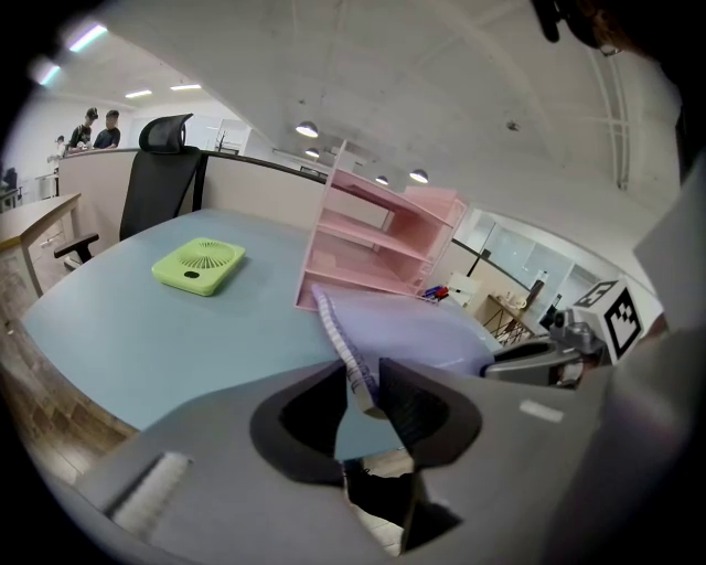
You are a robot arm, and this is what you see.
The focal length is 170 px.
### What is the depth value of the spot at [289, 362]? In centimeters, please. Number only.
19.4

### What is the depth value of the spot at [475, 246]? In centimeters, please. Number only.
445.4

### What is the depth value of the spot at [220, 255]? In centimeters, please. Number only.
27.6

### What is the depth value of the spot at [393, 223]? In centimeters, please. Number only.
49.8

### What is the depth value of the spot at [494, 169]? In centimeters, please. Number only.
271.5

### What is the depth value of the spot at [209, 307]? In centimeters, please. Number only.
20.6

